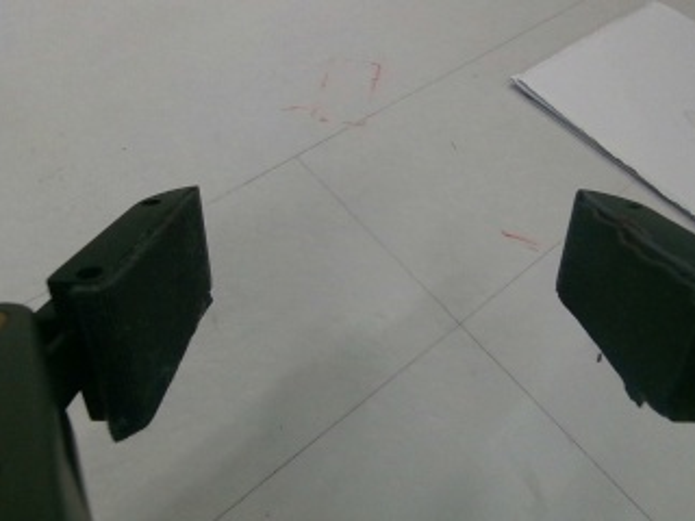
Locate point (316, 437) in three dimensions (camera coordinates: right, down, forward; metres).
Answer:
(-0.009, 0.050, 0.133)

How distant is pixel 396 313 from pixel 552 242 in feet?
0.210

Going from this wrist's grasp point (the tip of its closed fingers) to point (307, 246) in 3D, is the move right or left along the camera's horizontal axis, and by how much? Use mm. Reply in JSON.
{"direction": "left", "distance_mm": 20}

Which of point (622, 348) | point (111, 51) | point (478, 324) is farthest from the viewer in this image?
point (111, 51)

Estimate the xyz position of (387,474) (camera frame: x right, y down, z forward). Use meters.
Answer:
(0.011, 0.058, 0.128)

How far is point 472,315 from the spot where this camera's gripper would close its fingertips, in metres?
0.061

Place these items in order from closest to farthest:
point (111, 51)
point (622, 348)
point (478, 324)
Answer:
point (622, 348) → point (478, 324) → point (111, 51)

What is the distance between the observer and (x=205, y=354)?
146 mm

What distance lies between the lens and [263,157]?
0.188m

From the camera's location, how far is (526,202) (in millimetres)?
177

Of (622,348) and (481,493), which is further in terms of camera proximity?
(481,493)

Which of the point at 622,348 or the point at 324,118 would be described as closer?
the point at 622,348

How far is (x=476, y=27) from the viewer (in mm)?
233

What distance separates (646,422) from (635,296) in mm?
79

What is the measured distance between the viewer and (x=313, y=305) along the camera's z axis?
155mm

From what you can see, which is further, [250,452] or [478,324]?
[478,324]

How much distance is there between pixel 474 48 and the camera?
0.225m

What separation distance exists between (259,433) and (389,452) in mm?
37

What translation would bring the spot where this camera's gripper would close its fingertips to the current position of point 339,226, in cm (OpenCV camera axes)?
(-0.9, -0.8, 6.4)

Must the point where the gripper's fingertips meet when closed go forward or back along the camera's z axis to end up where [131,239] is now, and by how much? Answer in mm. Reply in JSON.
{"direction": "back", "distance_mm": 27}

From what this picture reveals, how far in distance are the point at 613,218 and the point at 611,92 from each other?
15.3 cm

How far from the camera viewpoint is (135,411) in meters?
0.077

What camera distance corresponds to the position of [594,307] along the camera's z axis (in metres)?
0.090

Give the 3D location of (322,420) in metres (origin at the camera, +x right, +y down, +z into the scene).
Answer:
(-0.007, 0.046, 0.136)

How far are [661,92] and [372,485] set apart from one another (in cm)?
20.5

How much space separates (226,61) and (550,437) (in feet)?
0.664

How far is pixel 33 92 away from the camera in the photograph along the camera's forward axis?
0.208m
